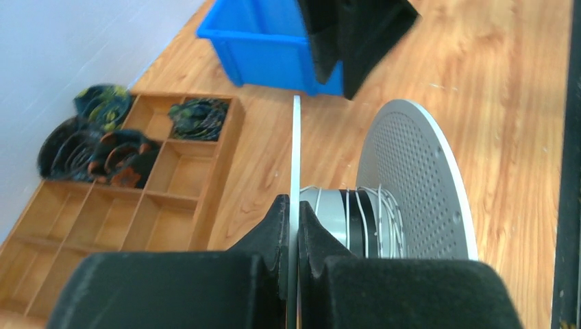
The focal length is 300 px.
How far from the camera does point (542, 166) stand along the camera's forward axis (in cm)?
38.6

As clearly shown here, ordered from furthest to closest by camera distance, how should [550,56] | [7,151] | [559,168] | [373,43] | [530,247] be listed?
1. [550,56]
2. [7,151]
3. [559,168]
4. [530,247]
5. [373,43]

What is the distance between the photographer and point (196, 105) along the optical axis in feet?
1.436

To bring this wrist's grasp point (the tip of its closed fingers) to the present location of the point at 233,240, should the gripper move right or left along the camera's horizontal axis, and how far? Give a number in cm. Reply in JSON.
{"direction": "left", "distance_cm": 8.3}

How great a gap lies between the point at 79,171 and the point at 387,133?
418 millimetres

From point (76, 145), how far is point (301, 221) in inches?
19.13

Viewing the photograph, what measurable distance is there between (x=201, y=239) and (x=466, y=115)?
418mm

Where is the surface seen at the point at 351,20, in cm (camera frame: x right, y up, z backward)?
(3.9, 10.2, -20.4)

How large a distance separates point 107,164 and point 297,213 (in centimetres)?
40.0

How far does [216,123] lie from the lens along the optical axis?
0.432 m

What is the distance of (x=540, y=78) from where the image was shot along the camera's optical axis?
451 millimetres

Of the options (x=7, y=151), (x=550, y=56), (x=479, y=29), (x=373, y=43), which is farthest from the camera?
(x=479, y=29)

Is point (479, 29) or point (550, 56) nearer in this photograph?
point (550, 56)

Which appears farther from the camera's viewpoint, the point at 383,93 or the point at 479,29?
the point at 479,29

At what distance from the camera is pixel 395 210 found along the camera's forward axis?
0.168 meters

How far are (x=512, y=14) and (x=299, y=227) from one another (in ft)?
2.103

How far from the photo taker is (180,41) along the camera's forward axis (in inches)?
24.31

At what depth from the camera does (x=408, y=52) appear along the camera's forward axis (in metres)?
0.514

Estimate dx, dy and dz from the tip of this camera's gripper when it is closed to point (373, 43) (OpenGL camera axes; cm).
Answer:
(6.1, 11.4, -7.8)

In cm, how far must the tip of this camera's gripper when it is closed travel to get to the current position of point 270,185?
28.2

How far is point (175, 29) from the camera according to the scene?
0.629 meters

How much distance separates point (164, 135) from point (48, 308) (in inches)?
10.93

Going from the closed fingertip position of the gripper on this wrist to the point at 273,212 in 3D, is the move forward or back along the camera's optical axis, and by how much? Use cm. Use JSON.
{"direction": "back", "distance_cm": 3.0}

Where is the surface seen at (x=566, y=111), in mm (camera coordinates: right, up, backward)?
(392, 81, -424)

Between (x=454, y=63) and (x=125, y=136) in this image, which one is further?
(x=454, y=63)

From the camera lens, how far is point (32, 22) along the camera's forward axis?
40.5 centimetres

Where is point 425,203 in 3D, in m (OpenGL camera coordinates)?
(0.060, -0.017, -0.138)
